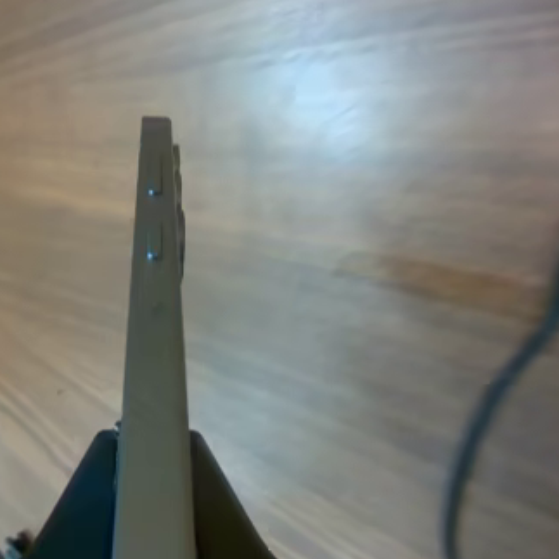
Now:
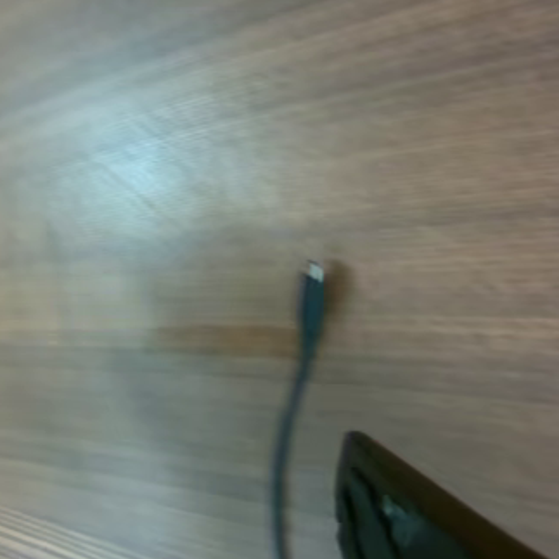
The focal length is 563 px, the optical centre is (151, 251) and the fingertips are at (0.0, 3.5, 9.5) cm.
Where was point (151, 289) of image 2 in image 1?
[362, 208]
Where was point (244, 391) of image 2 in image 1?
[454, 345]
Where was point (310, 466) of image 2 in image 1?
[516, 445]
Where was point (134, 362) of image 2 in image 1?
[321, 283]
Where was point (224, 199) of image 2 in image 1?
[475, 118]
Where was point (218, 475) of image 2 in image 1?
[398, 424]
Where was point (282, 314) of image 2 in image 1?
[529, 268]
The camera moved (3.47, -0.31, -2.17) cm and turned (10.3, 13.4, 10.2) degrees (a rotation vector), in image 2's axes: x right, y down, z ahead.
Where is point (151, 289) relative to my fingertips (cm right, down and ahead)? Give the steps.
Same point in image 1: (362, 208)
Lens distortion: small
With the camera's turn undone = (362, 208) rotated by (-10.3, -13.4, -10.2) degrees = (220, 286)
Disparity in x = 220 − 151 = 69 px
Pixels from centre = 220 − 151 = 69 px
Depth = (focal length × move right − pixels from centre × move ahead) / disparity = (563 × 3.47 − 69 × (-2.17)) / 69 = (1953.61 − (-149.73)) / 69 = 2103.34 / 69 = 30.5 cm
Right of the camera = (x − centre x) × depth / focal length = (151 − 151) × 30.5 / 563 = 0.0 cm
Down from the camera = (y − centre y) × depth / focal length = (289 − 251) × 30.5 / 563 = 2.1 cm
From the fingertips = (right, down, depth) − fingertips = (0.0, 2.1, 30.5) − (0.0, 3.5, 9.5) = (0.0, -1.4, 21.0) cm
Between the fingers? no
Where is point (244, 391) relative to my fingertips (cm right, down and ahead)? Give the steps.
Same point in image 1: (454, 345)
Lens distortion: small
With the camera's turn undone = (454, 345) rotated by (-10.3, -13.4, -10.2) degrees = (328, 397)
Disparity in x = 328 − 244 = 84 px
Pixels from centre = 328 − 151 = 177 px
Depth = (focal length × move right − pixels from centre × move ahead) / disparity = (563 × 3.47 − 177 × (-2.17)) / 84 = (1953.61 − (-384.09)) / 84 = 2337.7 / 84 = 27.8 cm
Right of the camera = (x − centre x) × depth / focal length = (244 − 151) × 27.8 / 563 = 4.6 cm
Down from the camera = (y − centre y) × depth / focal length = (391 − 251) × 27.8 / 563 = 6.9 cm
From the fingertips = (right, down, depth) − fingertips = (4.6, 6.9, 27.8) − (0.0, 3.5, 9.5) = (4.6, 3.4, 18.3) cm
Between the fingers? no
